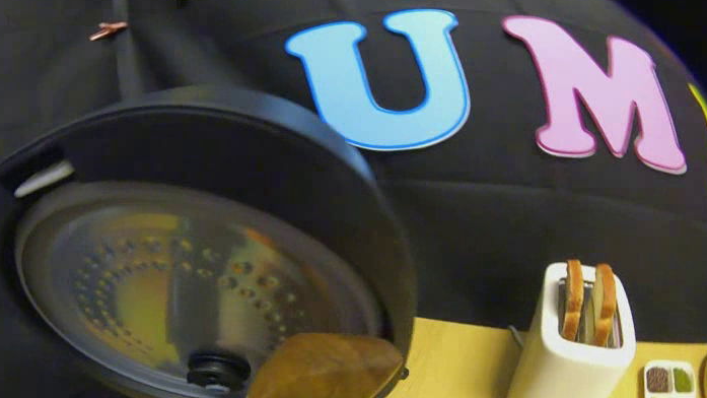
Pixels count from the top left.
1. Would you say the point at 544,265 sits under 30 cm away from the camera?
No
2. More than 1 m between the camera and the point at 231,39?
No
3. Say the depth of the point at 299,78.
54.7 cm
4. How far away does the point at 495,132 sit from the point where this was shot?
54.9 cm
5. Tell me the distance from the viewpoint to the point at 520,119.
53.2 cm
